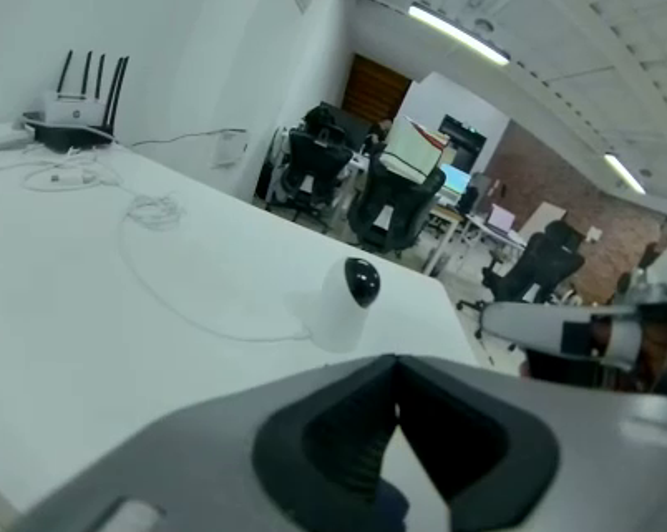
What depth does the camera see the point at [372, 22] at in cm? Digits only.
235

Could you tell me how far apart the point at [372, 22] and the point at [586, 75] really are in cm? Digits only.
274

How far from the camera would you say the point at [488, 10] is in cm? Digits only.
133

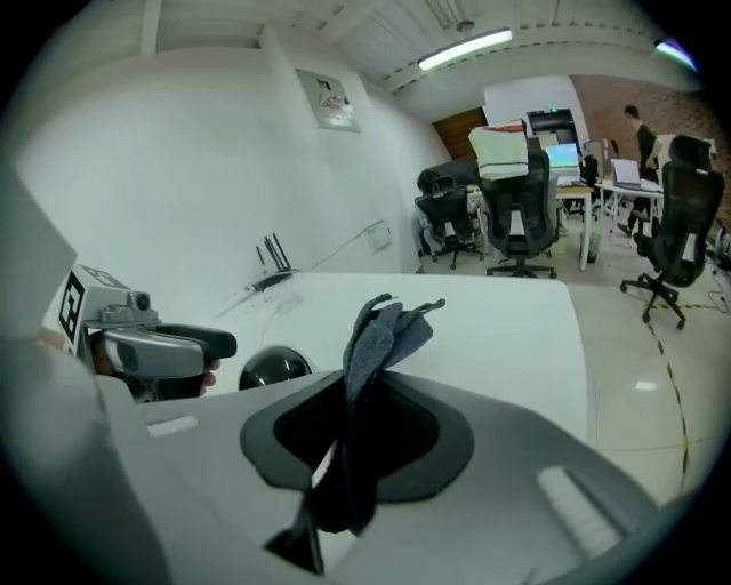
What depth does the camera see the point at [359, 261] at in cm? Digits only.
124

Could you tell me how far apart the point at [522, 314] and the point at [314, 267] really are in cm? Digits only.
100

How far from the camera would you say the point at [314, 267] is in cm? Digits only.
103

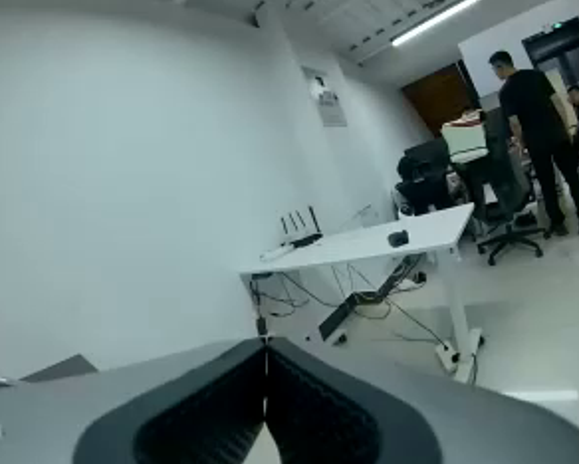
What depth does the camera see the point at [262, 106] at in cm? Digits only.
219

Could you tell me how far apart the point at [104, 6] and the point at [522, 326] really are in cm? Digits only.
299

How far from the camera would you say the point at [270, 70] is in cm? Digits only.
236

